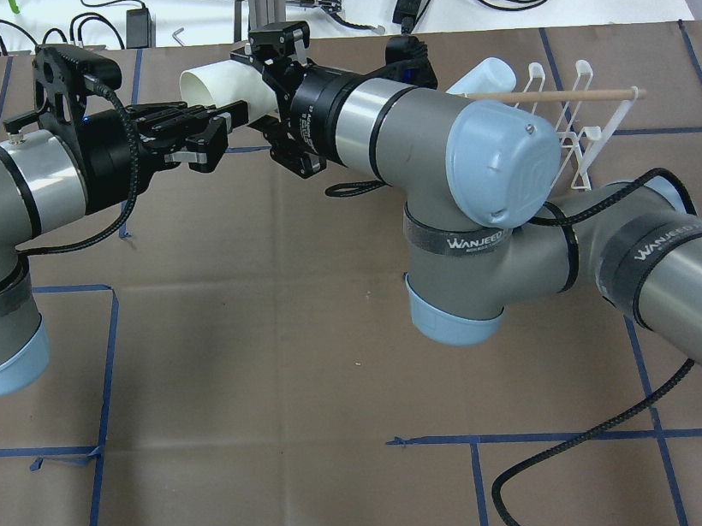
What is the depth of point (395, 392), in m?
0.807
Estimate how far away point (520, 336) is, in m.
0.829
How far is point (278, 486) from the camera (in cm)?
76.7
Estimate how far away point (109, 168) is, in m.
0.466
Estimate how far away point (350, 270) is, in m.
0.890
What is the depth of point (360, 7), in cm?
121.9
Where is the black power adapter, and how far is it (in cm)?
(140, 24), 121.7 cm
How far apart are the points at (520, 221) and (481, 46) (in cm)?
77.9
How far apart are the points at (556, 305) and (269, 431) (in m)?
0.439
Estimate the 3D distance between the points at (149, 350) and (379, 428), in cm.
33.7
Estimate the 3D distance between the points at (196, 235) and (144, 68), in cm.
36.6
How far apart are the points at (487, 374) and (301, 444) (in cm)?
27.0
